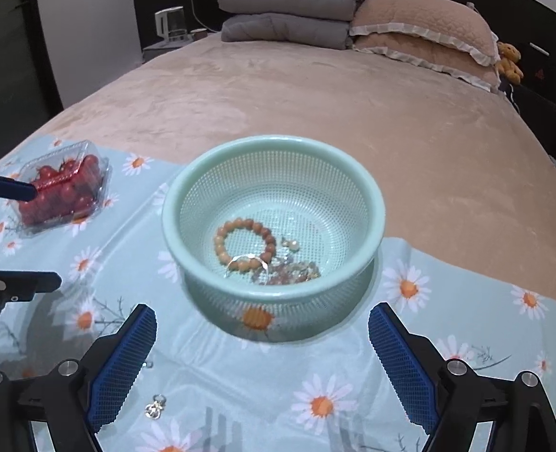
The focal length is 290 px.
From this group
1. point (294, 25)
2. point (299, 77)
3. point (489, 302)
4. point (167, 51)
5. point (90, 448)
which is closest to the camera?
point (90, 448)

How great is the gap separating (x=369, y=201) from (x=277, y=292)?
13.3cm

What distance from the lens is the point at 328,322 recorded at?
26.3 cm

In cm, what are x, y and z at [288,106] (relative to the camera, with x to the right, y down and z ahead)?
(2.5, -25.0, 58.4)

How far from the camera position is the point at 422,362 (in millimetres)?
76

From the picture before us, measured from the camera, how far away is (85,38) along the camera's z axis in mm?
1366

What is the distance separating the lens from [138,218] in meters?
0.347

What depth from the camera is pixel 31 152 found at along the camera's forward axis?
0.508 metres

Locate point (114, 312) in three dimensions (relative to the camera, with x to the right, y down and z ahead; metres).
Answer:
(-0.168, 0.090, 0.262)

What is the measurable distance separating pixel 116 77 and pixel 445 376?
2.402 metres

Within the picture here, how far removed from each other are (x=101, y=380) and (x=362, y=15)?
1.406 metres

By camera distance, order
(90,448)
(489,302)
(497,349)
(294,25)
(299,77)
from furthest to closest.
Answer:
1. (294,25)
2. (299,77)
3. (489,302)
4. (497,349)
5. (90,448)

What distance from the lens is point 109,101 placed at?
2.252ft

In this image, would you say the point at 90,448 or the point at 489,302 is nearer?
the point at 90,448

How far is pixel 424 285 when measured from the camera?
0.932 feet

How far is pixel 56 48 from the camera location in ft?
3.917

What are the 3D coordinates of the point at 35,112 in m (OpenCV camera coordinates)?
(-1.481, -0.715, 1.257)

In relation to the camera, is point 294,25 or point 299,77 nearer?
point 299,77

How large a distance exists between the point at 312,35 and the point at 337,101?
700 mm

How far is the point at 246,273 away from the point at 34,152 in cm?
62.2

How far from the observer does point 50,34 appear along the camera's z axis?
1101 mm

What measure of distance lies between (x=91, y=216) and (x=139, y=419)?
28.5 cm

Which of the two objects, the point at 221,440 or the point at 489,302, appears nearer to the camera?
the point at 221,440
